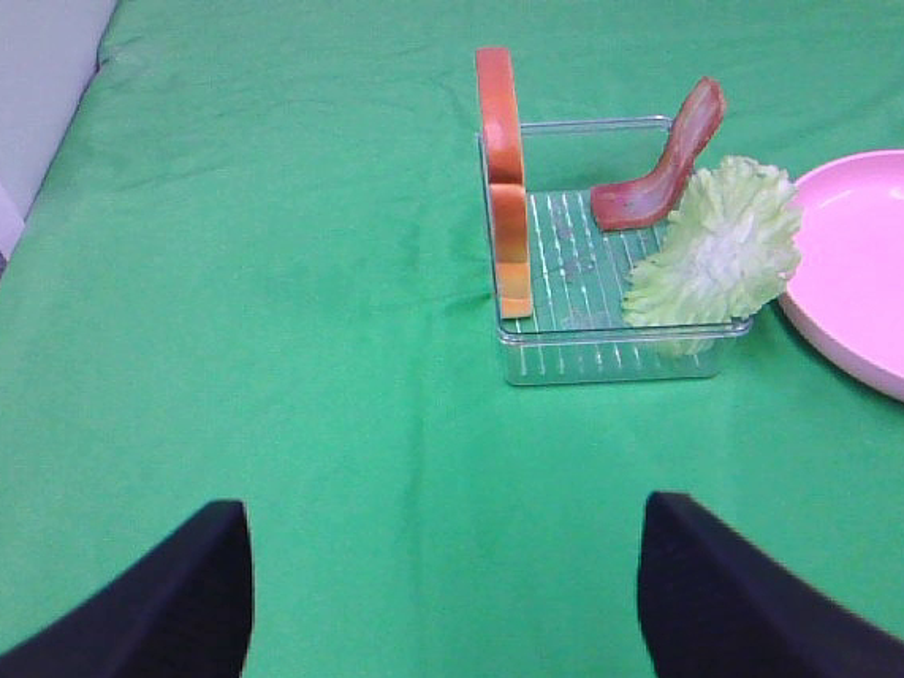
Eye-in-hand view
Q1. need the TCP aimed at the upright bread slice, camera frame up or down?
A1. I'd say up.

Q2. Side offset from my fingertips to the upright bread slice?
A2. 36 mm right.

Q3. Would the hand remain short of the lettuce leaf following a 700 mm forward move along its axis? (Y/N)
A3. N

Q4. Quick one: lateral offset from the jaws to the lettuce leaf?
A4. Estimate: 163 mm right.

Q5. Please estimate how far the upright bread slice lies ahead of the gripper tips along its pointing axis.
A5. That'd be 306 mm.

